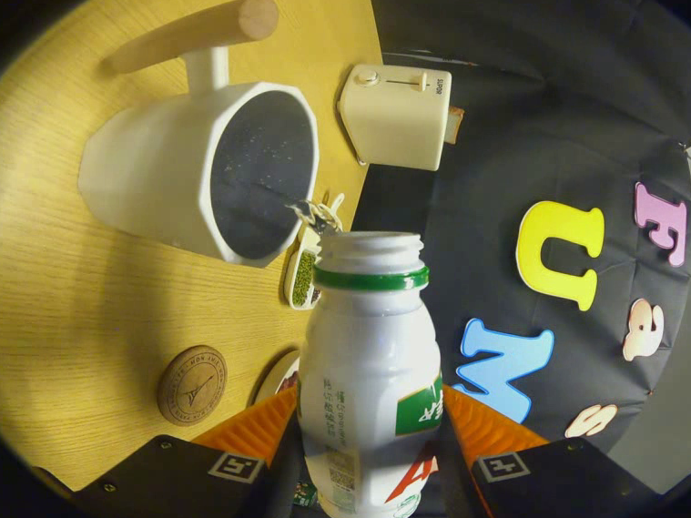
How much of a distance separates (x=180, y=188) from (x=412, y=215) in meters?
0.713

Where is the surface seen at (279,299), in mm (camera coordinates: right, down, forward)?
(-90, 62, 392)

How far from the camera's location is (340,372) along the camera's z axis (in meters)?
0.083

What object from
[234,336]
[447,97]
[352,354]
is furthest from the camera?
[447,97]

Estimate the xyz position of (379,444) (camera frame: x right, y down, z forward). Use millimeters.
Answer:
(10, 71, 81)

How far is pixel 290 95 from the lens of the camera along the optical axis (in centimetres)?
9.8

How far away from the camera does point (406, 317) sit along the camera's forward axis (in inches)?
3.41

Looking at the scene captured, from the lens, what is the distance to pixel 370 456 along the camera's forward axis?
81 millimetres

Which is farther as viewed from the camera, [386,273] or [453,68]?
[453,68]

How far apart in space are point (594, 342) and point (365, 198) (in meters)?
0.849

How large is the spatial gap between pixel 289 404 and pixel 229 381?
0.221 m

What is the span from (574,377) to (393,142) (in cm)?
89.8

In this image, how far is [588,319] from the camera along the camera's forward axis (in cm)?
64.1

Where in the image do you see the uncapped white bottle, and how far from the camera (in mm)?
(371,368), 81 mm

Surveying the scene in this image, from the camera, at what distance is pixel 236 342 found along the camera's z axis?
0.299 m

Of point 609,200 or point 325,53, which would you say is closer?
point 325,53

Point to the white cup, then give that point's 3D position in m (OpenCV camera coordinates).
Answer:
(198, 167), at (-0.040, -0.029, 0.071)

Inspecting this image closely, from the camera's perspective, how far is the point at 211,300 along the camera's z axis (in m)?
0.252

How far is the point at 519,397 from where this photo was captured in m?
0.670
